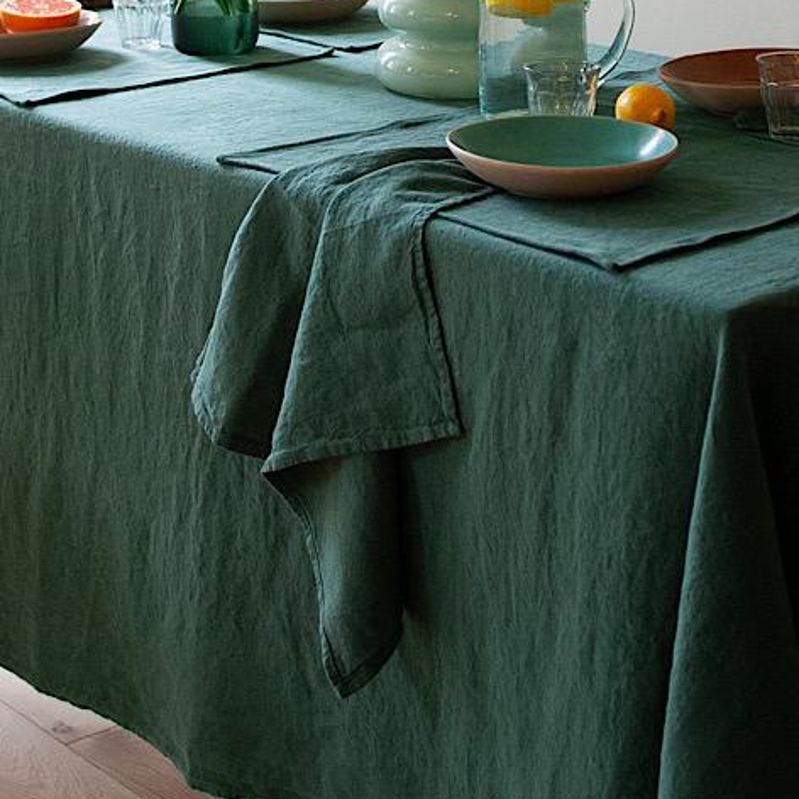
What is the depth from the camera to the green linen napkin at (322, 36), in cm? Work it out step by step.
Edges: (266, 32), (376, 11)
Physical span across the view ~ 14.6 cm
Span in the image = sqrt((376 - 266)**2 + (32 - 11)**2) = 112 px
Focal length ~ 2070 px
Distance = focal length * physical span / span in the image = 2070 * 14.6 / 112 = 269.8 cm
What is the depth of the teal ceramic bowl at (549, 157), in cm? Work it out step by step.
Edges: (446, 139), (679, 145)
Physical span across the view ~ 22.6 cm
Span in the image = sqrt((679 - 446)**2 + (145 - 139)**2) = 233 px
Distance = focal length * physical span / span in the image = 2070 * 22.6 / 233 = 200.8 cm
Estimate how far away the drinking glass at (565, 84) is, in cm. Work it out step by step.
Edges: (525, 87), (598, 87)
Physical span across the view ~ 7.6 cm
Span in the image = 598 - 525 = 73 px
Distance = focal length * physical span / span in the image = 2070 * 7.6 / 73 = 215.5 cm
